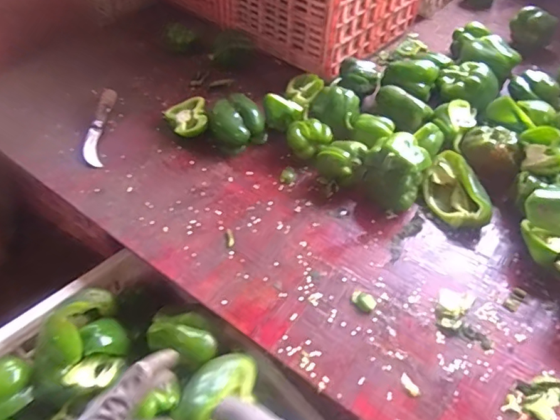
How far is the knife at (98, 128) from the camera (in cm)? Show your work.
Edges: (107, 88), (91, 167)
Actual size parallel to the image plane ~ 14.2 cm
Size in pixels = sqrt((107 - 91)**2 + (167 - 88)**2) = 81 px
Focal length ~ 470 px
Depth = focal length * actual size / size in pixels = 470 * 14.2 / 81 = 82.4 cm
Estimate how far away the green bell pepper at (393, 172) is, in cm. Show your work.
Edges: (410, 133), (380, 207)
Actual size parallel to the image plane ~ 12.0 cm
Size in pixels = sqrt((410 - 380)**2 + (207 - 133)**2) = 80 px
Depth = focal length * actual size / size in pixels = 470 * 12.0 / 80 = 70.5 cm
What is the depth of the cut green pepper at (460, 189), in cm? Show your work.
Edges: (454, 151), (454, 228)
Actual size parallel to the image plane ~ 11.5 cm
Size in pixels = 228 - 151 = 77 px
Depth = focal length * actual size / size in pixels = 470 * 11.5 / 77 = 70.2 cm
